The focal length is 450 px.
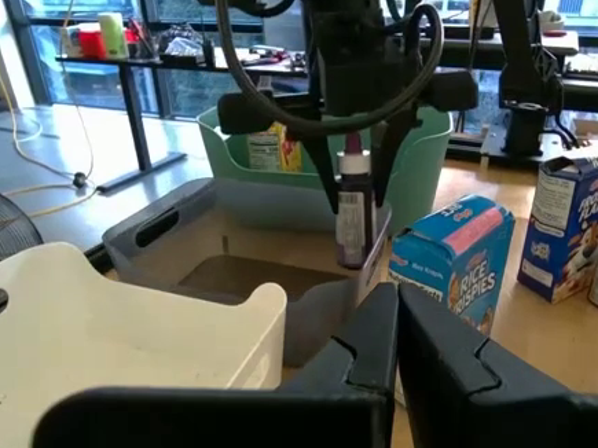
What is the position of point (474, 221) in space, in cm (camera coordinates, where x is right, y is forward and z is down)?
(9.8, 23.9, -0.1)

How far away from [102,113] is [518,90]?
405.2cm

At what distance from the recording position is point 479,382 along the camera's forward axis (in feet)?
0.190

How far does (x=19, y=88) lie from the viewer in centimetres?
412.5

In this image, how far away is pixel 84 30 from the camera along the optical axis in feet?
7.754

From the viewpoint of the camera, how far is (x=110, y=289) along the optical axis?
329 mm

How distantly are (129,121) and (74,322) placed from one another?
9.069 feet

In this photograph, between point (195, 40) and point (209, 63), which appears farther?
point (195, 40)

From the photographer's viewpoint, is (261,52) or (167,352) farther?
(261,52)

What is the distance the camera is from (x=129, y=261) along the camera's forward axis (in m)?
0.378

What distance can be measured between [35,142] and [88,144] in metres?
0.463

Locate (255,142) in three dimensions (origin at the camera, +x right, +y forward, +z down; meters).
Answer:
(-0.048, 0.512, -0.092)

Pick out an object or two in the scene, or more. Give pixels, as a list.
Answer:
- teal bin (410, 138)

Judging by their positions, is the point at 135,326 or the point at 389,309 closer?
the point at 389,309

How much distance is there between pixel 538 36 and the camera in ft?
1.837

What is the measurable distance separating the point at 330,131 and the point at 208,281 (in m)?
0.218

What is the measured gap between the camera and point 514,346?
324mm

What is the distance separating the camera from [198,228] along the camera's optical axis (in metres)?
0.446
